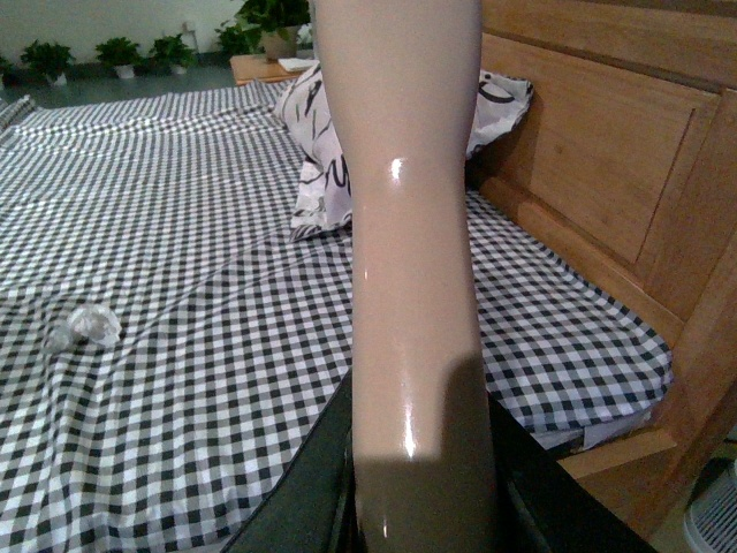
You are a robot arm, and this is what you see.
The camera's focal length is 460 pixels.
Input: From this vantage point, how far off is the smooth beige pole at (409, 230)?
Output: 0.084 m
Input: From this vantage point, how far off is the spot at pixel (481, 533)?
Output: 0.068 m
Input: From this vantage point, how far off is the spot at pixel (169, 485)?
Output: 0.392 m
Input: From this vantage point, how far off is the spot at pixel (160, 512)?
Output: 0.376 m
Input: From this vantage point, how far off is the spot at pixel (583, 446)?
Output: 0.489 m
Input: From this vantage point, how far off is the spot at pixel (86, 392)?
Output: 0.468 m
